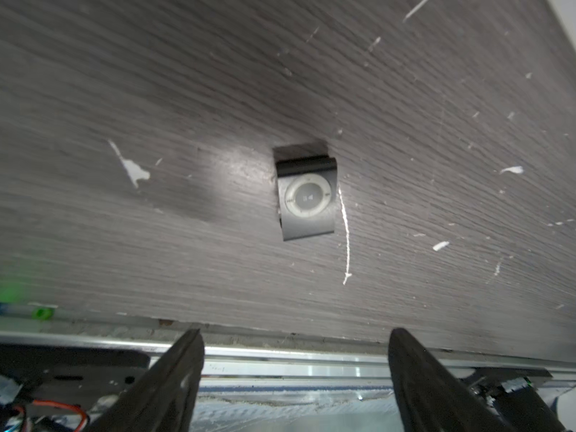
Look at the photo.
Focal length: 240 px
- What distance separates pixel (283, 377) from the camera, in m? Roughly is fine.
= 0.24
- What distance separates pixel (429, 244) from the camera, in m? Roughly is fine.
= 0.17
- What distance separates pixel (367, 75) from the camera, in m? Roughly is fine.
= 0.10
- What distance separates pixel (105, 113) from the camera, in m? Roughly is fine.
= 0.09
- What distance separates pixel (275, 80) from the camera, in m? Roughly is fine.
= 0.09
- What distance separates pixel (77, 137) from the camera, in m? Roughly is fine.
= 0.09
